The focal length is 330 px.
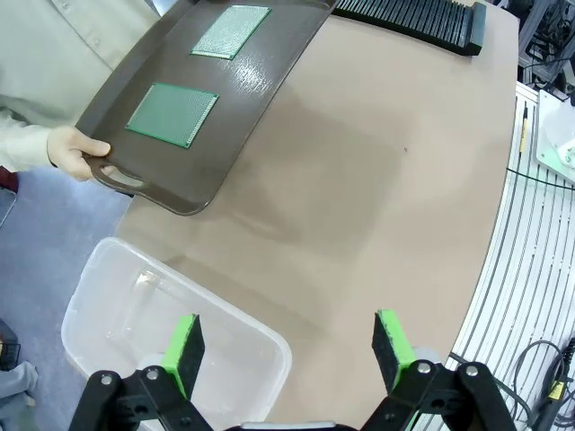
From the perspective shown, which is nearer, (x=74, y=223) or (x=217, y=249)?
(x=217, y=249)

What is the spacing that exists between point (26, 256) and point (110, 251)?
70.52 inches

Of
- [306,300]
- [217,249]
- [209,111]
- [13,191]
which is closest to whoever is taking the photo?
[209,111]

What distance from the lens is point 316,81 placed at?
57.1 centimetres

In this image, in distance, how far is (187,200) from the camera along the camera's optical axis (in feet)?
1.150

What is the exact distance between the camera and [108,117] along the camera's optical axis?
0.419m

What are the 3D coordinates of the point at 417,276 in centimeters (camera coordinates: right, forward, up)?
(19.3, 45.4, -8.4)

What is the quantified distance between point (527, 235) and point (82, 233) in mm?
1921

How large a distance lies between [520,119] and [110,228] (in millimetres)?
1775

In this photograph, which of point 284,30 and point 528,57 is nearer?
point 284,30

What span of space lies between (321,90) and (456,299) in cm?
42.9

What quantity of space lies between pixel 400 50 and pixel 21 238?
89.77 inches

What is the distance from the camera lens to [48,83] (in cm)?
39.0

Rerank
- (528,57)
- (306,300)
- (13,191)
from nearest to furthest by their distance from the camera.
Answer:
(306,300), (528,57), (13,191)

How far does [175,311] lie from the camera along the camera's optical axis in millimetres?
482

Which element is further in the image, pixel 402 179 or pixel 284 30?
pixel 402 179

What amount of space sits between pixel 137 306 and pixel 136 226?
141 millimetres

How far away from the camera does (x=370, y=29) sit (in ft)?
1.959

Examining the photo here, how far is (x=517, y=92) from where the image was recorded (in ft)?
2.214

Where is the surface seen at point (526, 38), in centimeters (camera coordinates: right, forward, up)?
(130.4, 120.9, 99.2)

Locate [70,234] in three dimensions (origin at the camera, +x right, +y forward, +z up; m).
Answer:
(-1.234, 1.550, -0.085)

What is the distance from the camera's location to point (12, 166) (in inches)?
15.16

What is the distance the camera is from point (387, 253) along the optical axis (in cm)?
46.9
